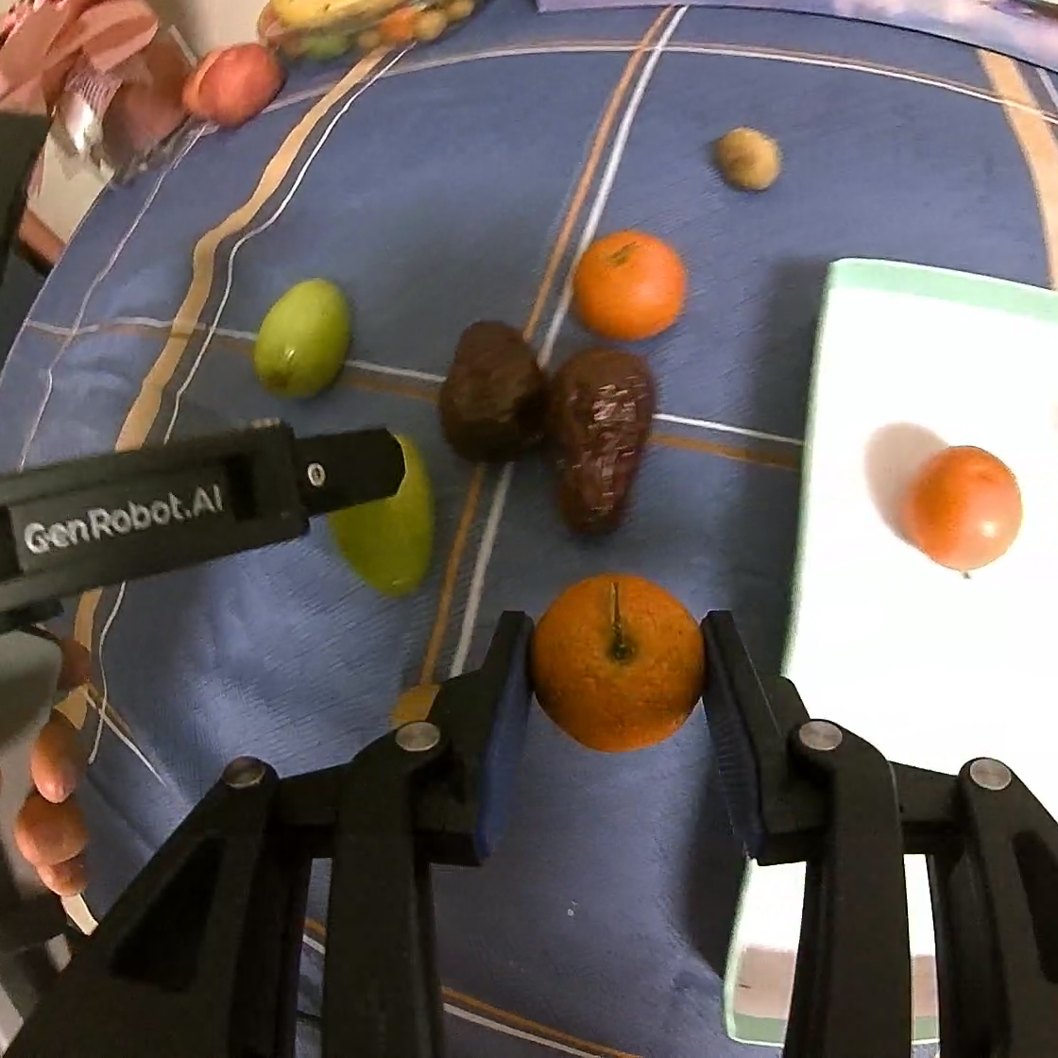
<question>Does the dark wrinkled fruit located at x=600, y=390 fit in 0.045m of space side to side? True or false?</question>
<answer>true</answer>
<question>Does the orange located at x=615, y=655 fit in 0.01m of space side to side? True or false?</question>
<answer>false</answer>
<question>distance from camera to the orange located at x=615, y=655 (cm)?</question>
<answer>10.3cm</answer>
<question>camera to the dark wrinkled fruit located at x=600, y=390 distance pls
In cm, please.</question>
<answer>16.2cm</answer>
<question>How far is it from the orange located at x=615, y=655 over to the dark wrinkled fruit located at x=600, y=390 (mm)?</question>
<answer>82mm</answer>
